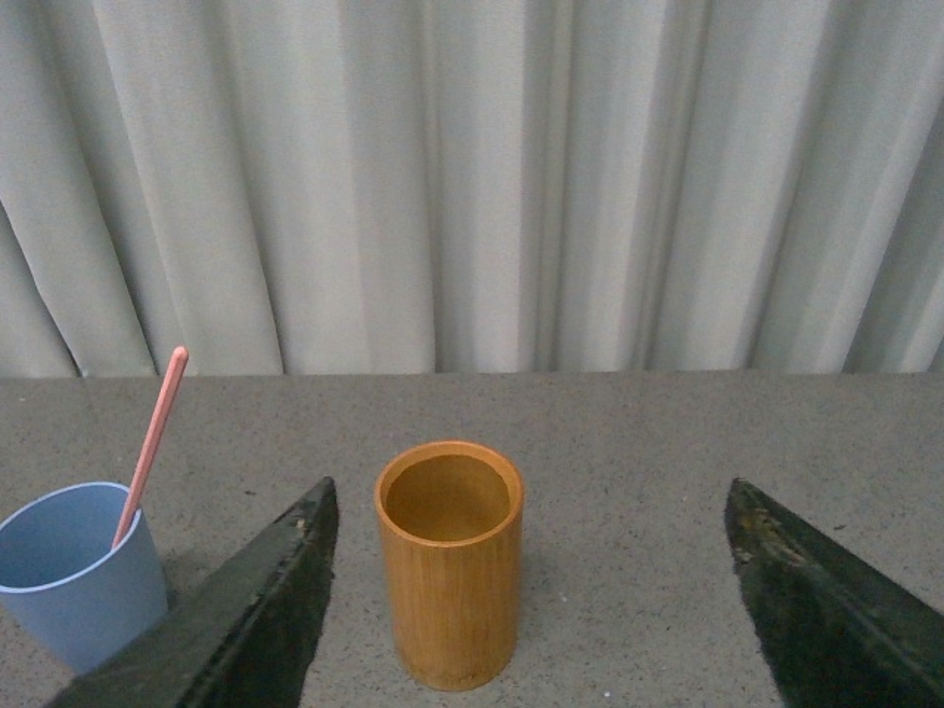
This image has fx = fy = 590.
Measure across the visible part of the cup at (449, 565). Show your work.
Actual size: about 7.2 cm
Opposite edges: (385, 565), (519, 565)
Apparent size = 519 - 385 = 134 px
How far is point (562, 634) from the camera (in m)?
0.380
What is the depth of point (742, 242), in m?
0.598
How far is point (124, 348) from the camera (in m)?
0.630
